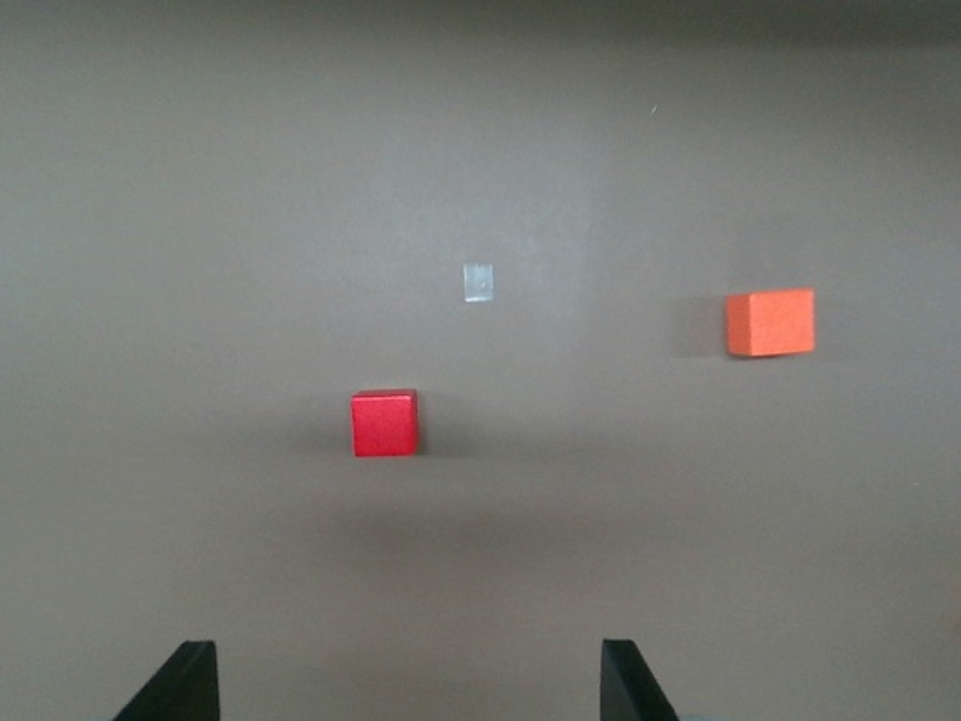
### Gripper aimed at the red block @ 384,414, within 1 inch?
No.

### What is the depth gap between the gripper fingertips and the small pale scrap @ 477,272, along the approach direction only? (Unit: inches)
About 15.7 inches, forward only.

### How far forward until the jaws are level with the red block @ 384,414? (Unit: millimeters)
Approx. 361 millimeters.

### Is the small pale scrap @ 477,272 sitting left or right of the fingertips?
right

